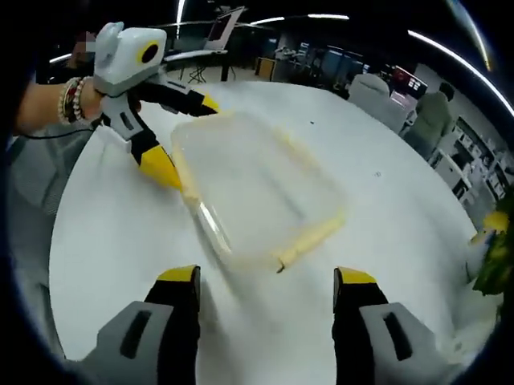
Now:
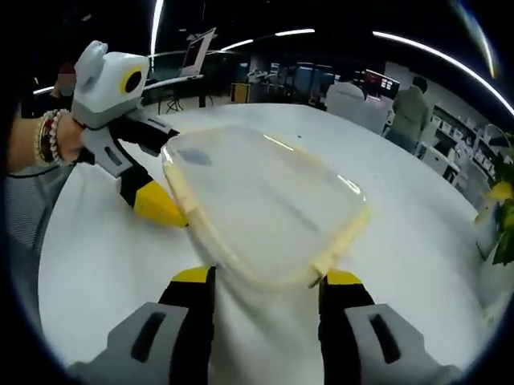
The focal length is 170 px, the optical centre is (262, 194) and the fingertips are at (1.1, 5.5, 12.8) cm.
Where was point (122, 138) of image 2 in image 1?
[144, 99]
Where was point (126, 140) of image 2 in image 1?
[147, 101]
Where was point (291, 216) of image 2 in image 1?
[282, 204]
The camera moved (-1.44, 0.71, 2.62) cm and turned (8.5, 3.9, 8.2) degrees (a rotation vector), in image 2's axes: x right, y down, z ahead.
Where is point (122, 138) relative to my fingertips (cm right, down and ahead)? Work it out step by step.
Same point in image 1: (144, 99)
Lens distortion: too large to triangulate
Estimated depth ≈ 14.1 cm
Right of the camera ≈ -16.6 cm
Down from the camera ≈ -6.7 cm
From the fingertips = (right, down, depth) − fingertips = (-16.6, -6.7, 14.1) − (1.1, 5.5, 12.8) = (-17.7, -12.2, 1.3) cm
Between the fingers? no
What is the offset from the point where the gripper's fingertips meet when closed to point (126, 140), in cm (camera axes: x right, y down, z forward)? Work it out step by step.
Same point in image 1: (147, 101)
Lens distortion: too large to triangulate
Estimated depth ≈ 14.7 cm
Right of the camera ≈ -16.3 cm
Down from the camera ≈ -6.5 cm
From the fingertips = (right, down, depth) − fingertips = (-16.3, -6.5, 14.7) − (1.1, 5.5, 12.8) = (-17.4, -12.0, 1.9) cm
Between the fingers? no
